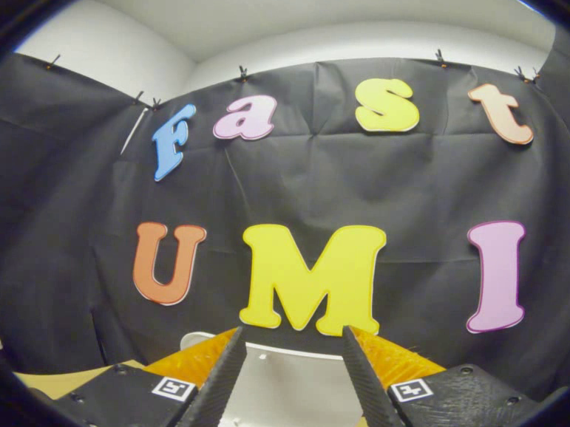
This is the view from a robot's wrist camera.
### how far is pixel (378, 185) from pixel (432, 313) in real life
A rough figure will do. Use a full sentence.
As the crow flies, pixel (432, 313) to pixel (378, 185) is 372mm.

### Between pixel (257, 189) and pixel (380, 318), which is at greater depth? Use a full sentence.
When pixel (257, 189) and pixel (380, 318) are compared by camera distance, the farther is pixel (257, 189).

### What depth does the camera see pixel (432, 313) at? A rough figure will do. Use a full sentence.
From the look of it, pixel (432, 313) is 401mm from the camera.

